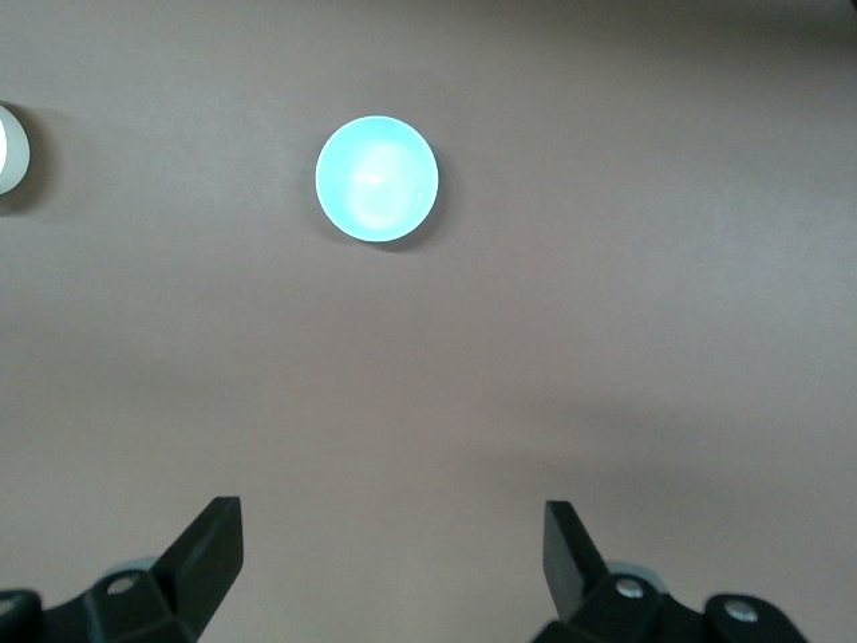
Q: Compute the left/right, up/down and forward/back components of the move to the blue bowl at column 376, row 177, in the hand frame.
A: 4.2 cm left, 16.6 cm up and 39.0 cm forward
